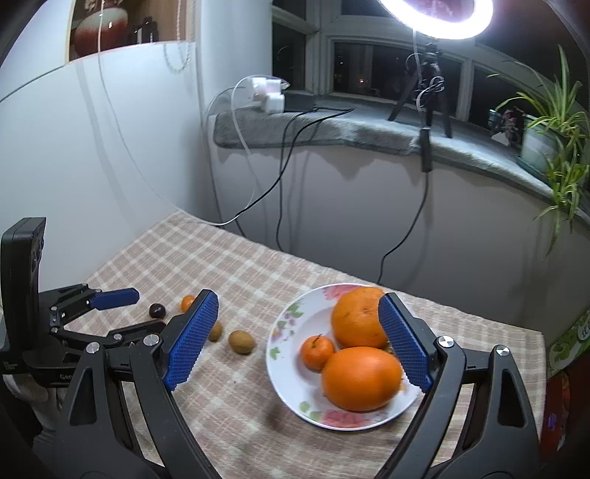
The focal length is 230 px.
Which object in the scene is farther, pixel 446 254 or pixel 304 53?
pixel 304 53

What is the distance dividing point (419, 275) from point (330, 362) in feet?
1.144

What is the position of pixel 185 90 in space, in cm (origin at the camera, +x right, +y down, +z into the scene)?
(-24.9, -31.7, 39.0)

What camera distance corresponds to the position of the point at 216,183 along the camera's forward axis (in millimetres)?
575

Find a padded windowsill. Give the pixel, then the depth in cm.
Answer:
(350, 129), 33.6 cm

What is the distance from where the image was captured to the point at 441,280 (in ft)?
1.361

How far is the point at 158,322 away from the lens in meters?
0.154

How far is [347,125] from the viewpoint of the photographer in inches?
13.31

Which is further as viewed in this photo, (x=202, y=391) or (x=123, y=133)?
(x=123, y=133)

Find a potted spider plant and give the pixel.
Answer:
(553, 122)

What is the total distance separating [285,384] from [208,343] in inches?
4.50

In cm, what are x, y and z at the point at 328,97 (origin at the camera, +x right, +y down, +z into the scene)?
(14.9, -64.1, 93.0)

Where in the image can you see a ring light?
(434, 22)

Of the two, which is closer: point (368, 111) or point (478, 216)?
point (478, 216)

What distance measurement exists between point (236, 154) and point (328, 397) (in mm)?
494

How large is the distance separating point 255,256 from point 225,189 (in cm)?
28.8

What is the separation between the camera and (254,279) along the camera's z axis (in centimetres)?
32.5

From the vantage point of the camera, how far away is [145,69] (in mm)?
280

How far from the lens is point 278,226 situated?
55.5 centimetres

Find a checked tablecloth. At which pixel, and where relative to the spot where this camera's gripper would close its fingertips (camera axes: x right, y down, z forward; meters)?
(257, 279), offset (-0.058, 0.033, 0.196)

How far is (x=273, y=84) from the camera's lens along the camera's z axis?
380mm
